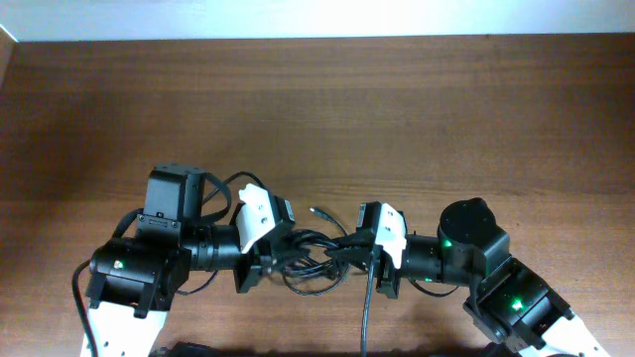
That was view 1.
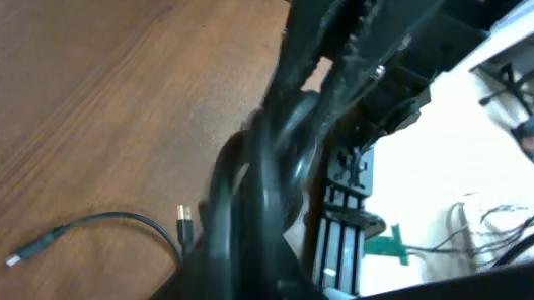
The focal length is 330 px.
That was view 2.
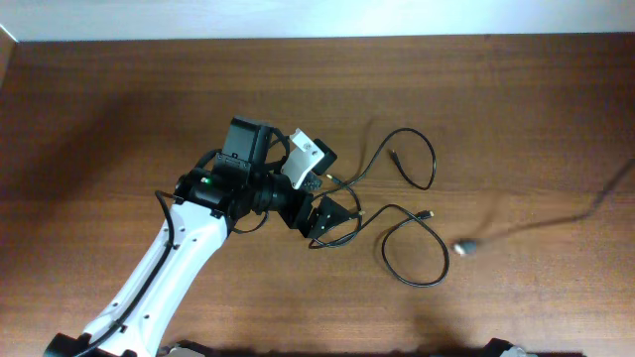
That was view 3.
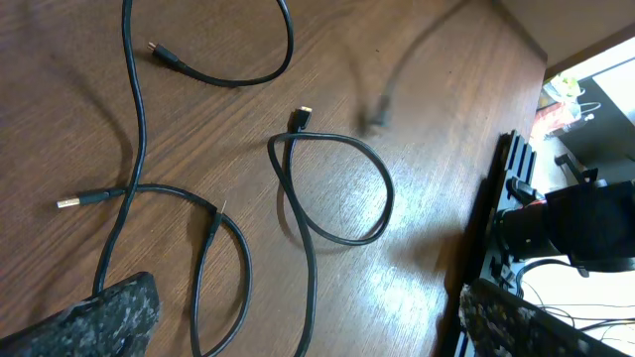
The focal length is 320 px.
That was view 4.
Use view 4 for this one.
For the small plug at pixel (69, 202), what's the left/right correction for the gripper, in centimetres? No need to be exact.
18 cm to the left, roughly.
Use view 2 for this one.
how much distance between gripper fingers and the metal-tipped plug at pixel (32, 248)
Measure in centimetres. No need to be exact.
Around 32 cm, I'd say.
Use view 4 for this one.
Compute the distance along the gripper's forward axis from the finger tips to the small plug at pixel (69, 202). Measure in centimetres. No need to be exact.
13 cm along the approach axis.
